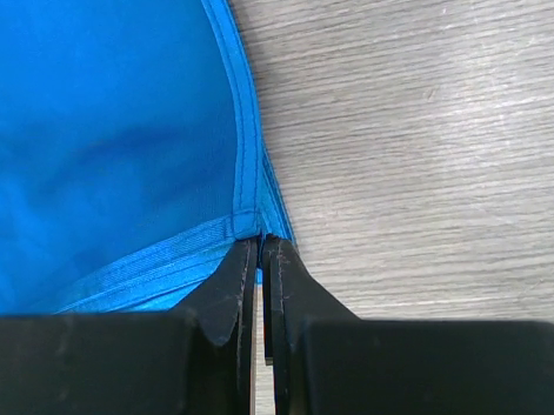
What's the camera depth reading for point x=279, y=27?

Maybe 168mm.

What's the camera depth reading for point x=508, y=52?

Maybe 163mm.

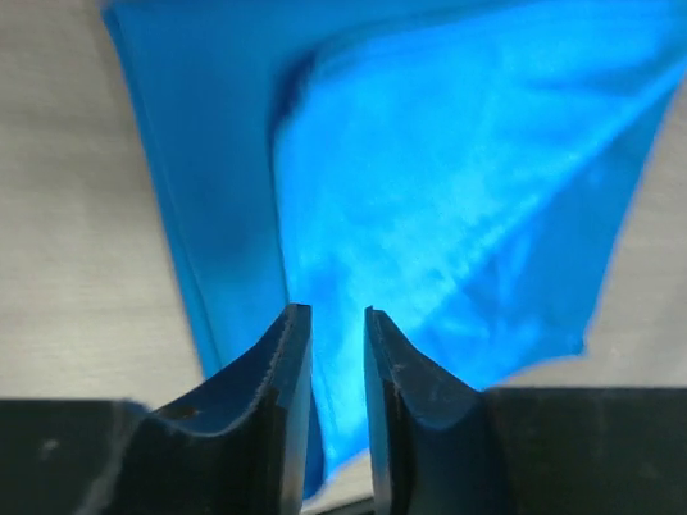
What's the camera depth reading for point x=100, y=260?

Maybe 157mm.

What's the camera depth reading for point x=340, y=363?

Maybe 227mm.

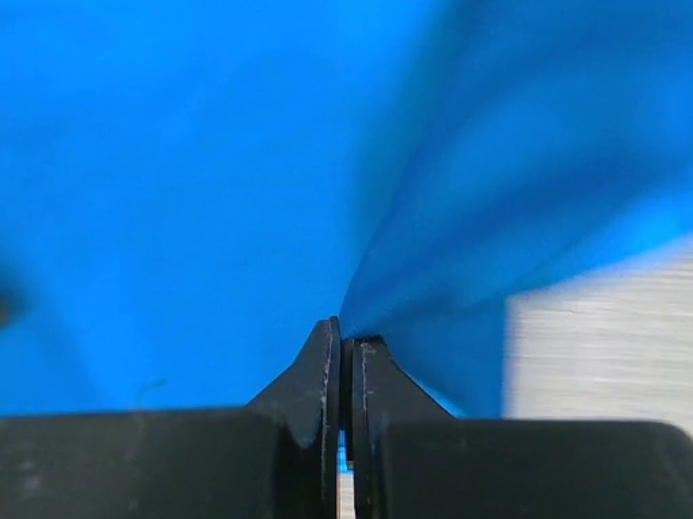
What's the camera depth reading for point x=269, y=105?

Maybe 235mm.

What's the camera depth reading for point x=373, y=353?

Maybe 116mm.

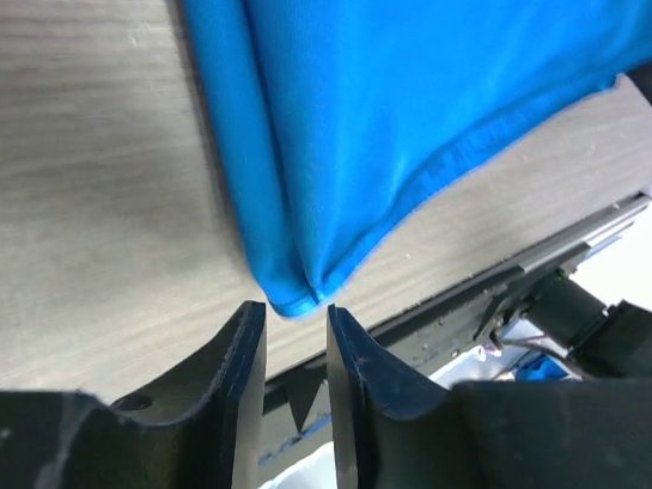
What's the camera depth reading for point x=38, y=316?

Maybe 125mm.

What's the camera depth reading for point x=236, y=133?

Maybe 123mm.

